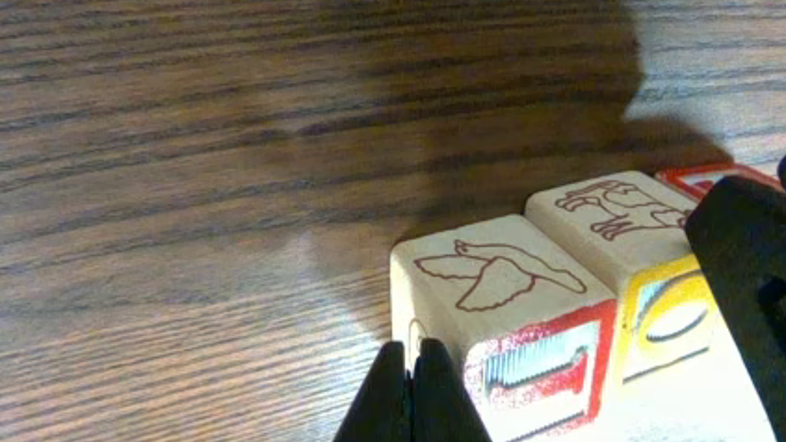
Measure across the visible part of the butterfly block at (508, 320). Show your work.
Real size ≈ 4.5 cm
Edges: (428, 236), (597, 414)
Size in pixels = √((597 - 428)² + (414 - 236)²) = 245 px
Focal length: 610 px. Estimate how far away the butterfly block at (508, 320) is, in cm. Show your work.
Depth = focal length · real size / size in pixels = 610 · 4.5 / 245 = 11.2 cm
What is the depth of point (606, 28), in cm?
11.8
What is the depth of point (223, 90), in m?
0.092
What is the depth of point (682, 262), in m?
0.107
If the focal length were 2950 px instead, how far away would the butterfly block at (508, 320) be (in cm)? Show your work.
Depth = focal length · real size / size in pixels = 2950 · 4.5 / 245 = 54.2 cm
